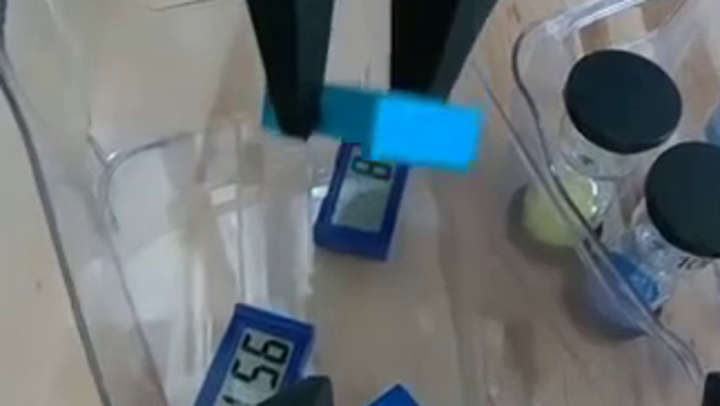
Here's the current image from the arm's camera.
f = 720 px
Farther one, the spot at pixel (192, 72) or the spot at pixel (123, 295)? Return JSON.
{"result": "spot at pixel (192, 72)"}
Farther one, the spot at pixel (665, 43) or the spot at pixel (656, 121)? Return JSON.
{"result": "spot at pixel (665, 43)"}
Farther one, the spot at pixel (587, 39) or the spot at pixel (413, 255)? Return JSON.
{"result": "spot at pixel (587, 39)"}
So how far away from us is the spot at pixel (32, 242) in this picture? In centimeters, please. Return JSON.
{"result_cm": 34}
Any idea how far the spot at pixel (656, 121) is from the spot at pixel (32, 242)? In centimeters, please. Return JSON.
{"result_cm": 27}
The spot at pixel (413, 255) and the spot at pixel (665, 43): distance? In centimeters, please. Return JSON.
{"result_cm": 17}
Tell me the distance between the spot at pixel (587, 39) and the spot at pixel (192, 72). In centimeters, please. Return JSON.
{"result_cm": 23}
